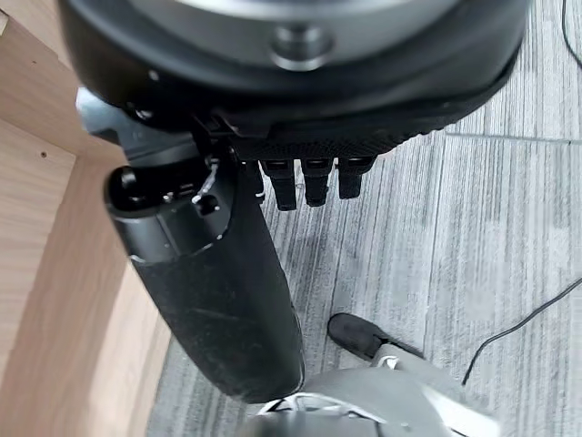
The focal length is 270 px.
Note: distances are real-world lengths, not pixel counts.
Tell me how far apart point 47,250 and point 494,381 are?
0.972m

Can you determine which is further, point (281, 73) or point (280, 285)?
point (280, 285)

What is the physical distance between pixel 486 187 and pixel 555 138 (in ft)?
0.587

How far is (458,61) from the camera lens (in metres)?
0.051

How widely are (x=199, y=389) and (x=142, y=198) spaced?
66.9 cm

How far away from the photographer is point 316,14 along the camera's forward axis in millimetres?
45

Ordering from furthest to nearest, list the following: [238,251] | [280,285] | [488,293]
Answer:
1. [488,293]
2. [280,285]
3. [238,251]

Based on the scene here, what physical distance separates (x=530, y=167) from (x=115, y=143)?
0.760 m

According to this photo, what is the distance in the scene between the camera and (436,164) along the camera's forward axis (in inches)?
24.33

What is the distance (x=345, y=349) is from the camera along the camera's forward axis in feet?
1.821

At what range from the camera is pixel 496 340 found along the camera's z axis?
536mm

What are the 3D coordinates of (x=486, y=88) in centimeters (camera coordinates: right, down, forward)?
(4.1, -2.9, 5.8)

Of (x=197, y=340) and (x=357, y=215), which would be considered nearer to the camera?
(x=197, y=340)

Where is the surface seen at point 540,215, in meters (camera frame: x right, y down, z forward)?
(0.512, -0.026, 0.561)

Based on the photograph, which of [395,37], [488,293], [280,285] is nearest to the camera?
[395,37]

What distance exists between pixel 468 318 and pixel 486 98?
0.619m

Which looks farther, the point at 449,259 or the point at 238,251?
the point at 449,259

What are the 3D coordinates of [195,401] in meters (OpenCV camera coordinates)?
(-0.207, 0.379, 0.603)

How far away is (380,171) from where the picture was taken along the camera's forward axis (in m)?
0.641

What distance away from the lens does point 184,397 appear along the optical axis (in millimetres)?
608

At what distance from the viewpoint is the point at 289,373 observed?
0.369ft

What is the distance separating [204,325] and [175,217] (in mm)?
37

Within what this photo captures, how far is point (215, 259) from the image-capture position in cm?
6.7
